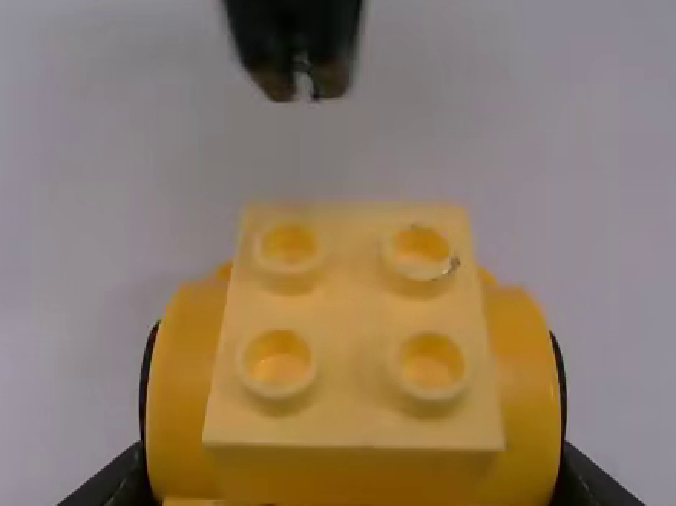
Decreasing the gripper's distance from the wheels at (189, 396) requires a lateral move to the left.
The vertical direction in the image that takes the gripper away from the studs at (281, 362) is down.
